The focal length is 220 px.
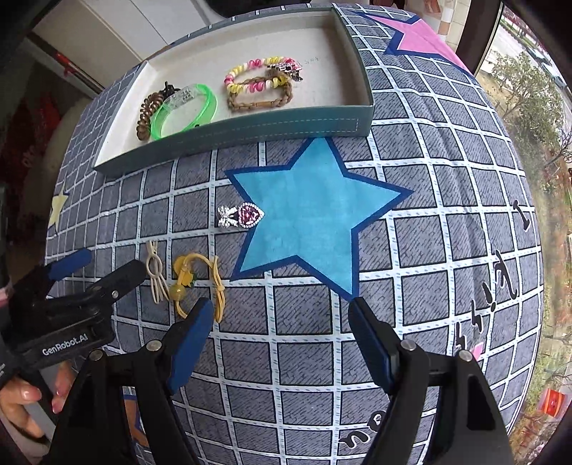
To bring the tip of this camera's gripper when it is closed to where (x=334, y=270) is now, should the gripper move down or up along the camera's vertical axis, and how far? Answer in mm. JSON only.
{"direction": "up", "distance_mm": 20}

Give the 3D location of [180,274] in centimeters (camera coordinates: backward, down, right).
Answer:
(-15.2, 2.2, -7.5)

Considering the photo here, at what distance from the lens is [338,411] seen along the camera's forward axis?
0.397ft

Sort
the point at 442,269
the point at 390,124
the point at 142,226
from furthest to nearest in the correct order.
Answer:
the point at 142,226, the point at 390,124, the point at 442,269

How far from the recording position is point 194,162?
0.175 metres

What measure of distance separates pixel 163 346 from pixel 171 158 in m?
0.174

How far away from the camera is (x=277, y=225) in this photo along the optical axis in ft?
0.494

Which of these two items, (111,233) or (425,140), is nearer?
(425,140)

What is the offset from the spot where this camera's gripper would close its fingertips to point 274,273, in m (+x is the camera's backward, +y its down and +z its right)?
(-0.017, -0.017, -0.005)

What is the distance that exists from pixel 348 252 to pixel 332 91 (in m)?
0.139

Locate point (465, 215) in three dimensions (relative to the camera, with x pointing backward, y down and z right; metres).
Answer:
(-0.120, -0.021, 0.139)

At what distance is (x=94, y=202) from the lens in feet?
0.690

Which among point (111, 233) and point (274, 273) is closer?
point (274, 273)

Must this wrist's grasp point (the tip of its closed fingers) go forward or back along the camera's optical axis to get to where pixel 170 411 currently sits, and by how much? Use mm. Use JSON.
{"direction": "back", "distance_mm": 86}

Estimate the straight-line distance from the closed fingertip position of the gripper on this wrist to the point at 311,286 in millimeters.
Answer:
23

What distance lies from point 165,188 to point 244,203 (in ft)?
0.294

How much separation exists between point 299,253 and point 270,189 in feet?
0.165

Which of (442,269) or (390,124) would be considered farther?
(390,124)

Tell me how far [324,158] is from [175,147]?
4.95 inches

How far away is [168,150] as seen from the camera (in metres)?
0.164

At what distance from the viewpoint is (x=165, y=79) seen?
0.217 metres

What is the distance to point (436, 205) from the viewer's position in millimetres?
127

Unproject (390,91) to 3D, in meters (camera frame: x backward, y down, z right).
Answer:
(-0.145, -0.138, 0.100)

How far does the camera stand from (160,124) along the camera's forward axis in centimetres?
18.9

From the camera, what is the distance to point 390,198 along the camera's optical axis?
13.5 cm

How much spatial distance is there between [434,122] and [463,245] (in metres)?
0.109

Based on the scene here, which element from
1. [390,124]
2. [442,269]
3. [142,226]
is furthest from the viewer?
[142,226]
